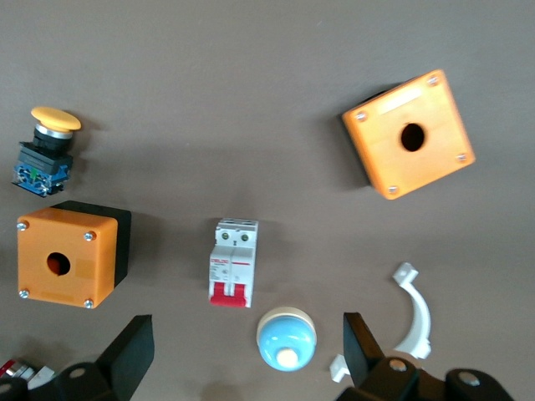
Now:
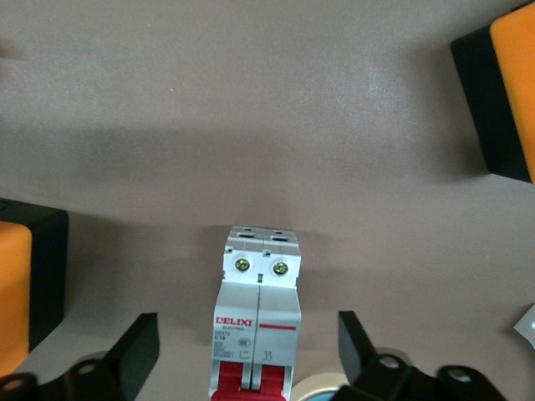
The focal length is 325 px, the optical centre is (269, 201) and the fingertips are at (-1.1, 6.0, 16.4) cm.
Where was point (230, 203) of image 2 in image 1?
[221, 205]
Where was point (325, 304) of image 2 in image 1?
[279, 263]
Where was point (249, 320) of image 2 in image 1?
[227, 260]
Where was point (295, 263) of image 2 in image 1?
[252, 235]
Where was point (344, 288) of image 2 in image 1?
[290, 253]
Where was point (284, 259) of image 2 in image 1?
[246, 233]
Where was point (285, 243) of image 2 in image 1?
[249, 225]
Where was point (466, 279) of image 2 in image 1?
[361, 247]
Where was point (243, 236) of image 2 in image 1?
[227, 222]
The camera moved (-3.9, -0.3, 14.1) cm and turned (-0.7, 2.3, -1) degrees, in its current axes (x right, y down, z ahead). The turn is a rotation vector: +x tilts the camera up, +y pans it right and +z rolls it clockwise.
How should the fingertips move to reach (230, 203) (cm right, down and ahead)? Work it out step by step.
Same point in image 1: (221, 205)
Lens distortion: small
Without the rotation = (221, 205) rotated by (0.7, -2.3, 1) degrees = (208, 200)
Shift in x = 208 − 230 = -22 px
Pixels from centre = 208 − 269 = -61 px
Depth = (focal length × move right − pixels from centre × move ahead) / shift = (325 × (-3.9) − (-61) × 14.1) / (-22) = (-1267.5 − (-860.1)) / (-22) = -407.4 / (-22) = 18.5 cm
Right of the camera = (x − centre x) × depth / focal length = (230 − 269) × 18.5 / 325 = -2.2 cm
Down from the camera = (y − centre y) × depth / focal length = (203 − 201) × 18.5 / 325 = 0.1 cm
From the fingertips = (right, down, depth) − fingertips = (-2.2, 0.1, 18.5) − (-1.1, 6.0, 16.4) = (-1.1, -5.9, 2.1) cm
Would closing now pinch that exact spot? no
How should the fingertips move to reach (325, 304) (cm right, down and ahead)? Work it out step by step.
Same point in image 1: (279, 263)
Lens distortion: small
Without the rotation = (279, 263) rotated by (0.7, -2.3, 1) degrees = (265, 259)
Shift in x = 265 − 325 = -60 px
Pixels from centre = 265 − 269 = -4 px
Depth = (focal length × move right − pixels from centre × move ahead) / shift = (325 × (-3.9) − (-4) × 14.1) / (-60) = (-1267.5 − (-56.4)) / (-60) = -1211.1 / (-60) = 20.2 cm
Right of the camera = (x − centre x) × depth / focal length = (325 − 269) × 20.2 / 325 = 3.5 cm
Down from the camera = (y − centre y) × depth / focal length = (304 − 201) × 20.2 / 325 = 6.4 cm
From the fingertips = (right, down, depth) − fingertips = (3.5, 6.4, 20.2) − (-1.1, 6.0, 16.4) = (4.6, 0.4, 3.8) cm
Would closing now pinch that exact spot? no
